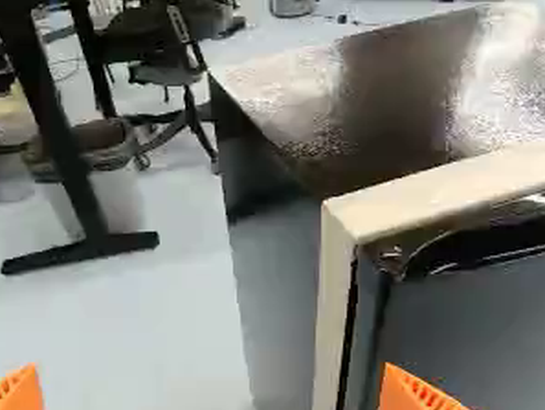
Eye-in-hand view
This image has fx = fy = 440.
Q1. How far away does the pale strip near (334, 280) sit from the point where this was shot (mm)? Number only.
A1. 358

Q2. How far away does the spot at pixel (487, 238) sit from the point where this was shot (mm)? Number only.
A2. 312

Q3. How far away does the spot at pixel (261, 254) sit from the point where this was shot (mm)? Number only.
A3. 560

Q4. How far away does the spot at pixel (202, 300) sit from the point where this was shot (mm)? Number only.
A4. 1302

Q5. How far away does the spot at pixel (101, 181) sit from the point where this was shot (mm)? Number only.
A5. 1393

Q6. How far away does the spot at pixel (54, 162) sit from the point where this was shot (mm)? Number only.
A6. 1202

